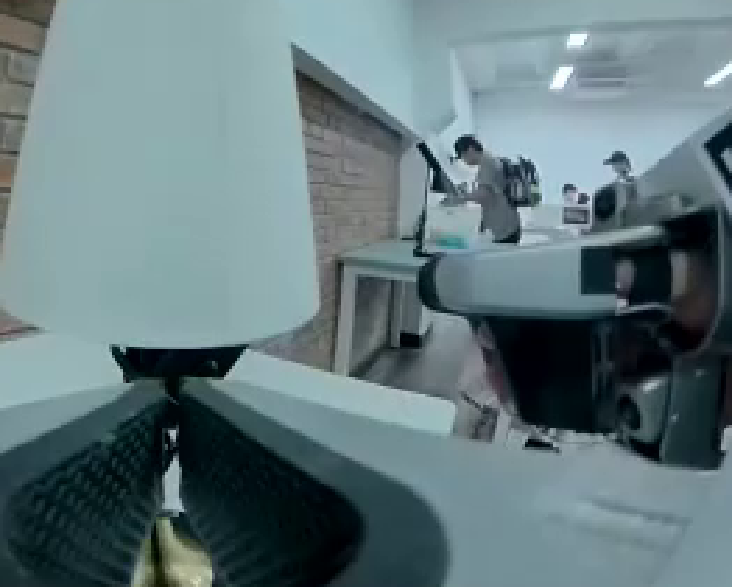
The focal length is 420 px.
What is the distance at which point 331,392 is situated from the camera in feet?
1.992

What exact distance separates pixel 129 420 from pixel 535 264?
162 millimetres

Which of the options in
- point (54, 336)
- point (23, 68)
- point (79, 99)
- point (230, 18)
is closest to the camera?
point (79, 99)

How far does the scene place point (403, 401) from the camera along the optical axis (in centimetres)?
61.9

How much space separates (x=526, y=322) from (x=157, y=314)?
16.7 cm

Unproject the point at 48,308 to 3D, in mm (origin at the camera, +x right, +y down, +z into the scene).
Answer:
(-107, 11, 122)

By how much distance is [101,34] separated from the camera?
0.111 m

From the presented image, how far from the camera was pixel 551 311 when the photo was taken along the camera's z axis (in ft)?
0.623

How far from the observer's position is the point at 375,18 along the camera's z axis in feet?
5.819

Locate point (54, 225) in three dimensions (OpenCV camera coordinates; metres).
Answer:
(-0.106, -0.019, 0.118)

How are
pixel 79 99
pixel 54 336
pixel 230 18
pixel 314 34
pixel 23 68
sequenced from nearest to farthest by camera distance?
pixel 79 99 → pixel 230 18 → pixel 23 68 → pixel 54 336 → pixel 314 34

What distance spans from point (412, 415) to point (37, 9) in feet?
2.720

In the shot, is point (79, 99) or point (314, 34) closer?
point (79, 99)

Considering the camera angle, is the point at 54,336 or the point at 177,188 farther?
the point at 54,336

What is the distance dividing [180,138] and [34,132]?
0.062m

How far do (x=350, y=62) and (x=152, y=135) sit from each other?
1.564m

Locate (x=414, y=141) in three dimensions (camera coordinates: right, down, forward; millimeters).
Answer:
(379, -1022, 2925)

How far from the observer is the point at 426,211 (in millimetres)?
2012

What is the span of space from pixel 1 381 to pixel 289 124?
23.11 inches

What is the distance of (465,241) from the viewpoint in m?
2.709

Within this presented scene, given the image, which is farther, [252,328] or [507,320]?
[507,320]

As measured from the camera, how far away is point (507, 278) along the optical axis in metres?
0.190

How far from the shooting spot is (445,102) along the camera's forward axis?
111.00 inches
